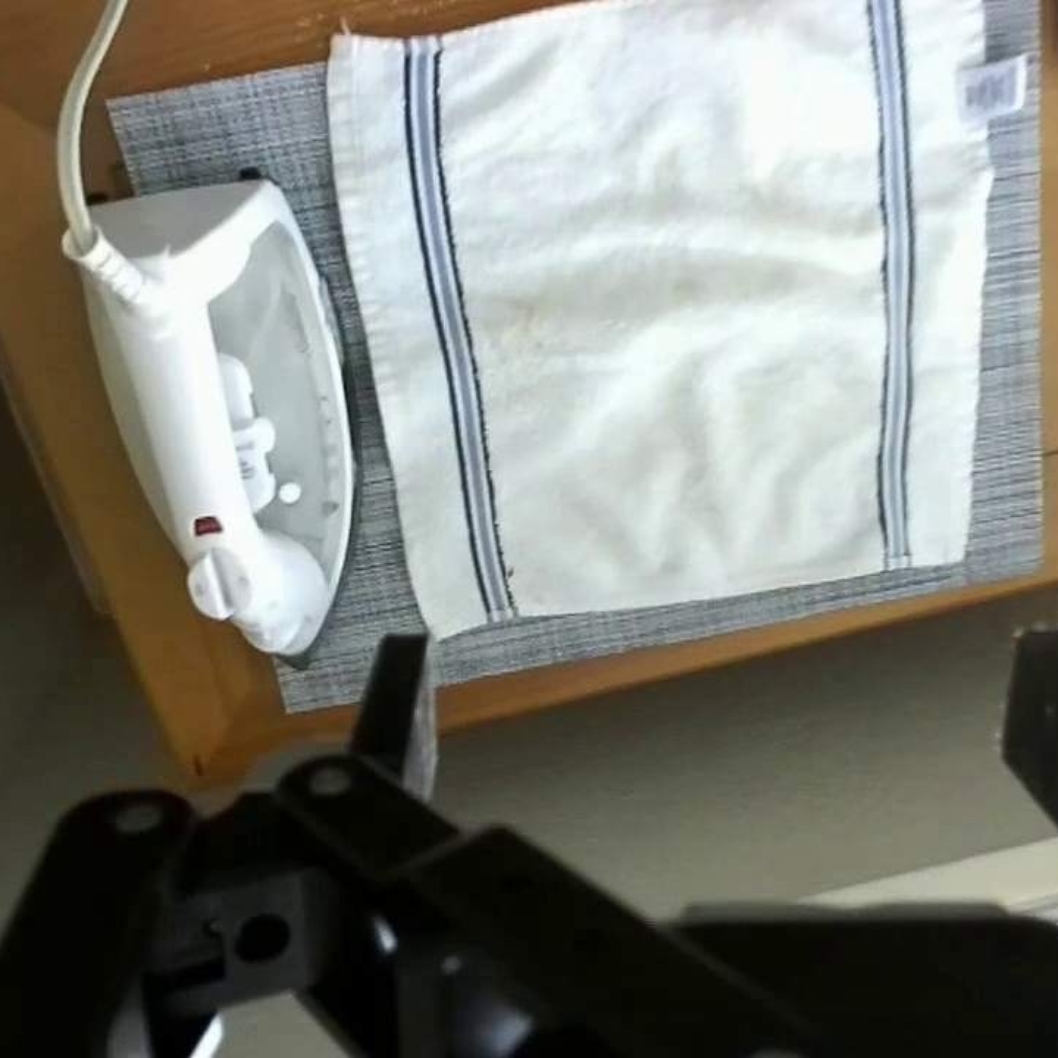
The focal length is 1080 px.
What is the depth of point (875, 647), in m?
0.719
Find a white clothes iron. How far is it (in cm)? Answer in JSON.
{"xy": [204, 296], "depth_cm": 42.5}
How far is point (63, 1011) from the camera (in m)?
0.083
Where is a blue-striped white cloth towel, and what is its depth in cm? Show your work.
Location: (663, 181)
Endpoints: (368, 339), (984, 257)
Size in pixels = sqrt((984 - 368)^2 + (339 - 257)^2) = 621 px
Real size ≈ 31.8 cm
Depth = focal length * real size / size in pixels = 1080 * 31.8 / 621 = 55.3 cm
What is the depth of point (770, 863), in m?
0.603
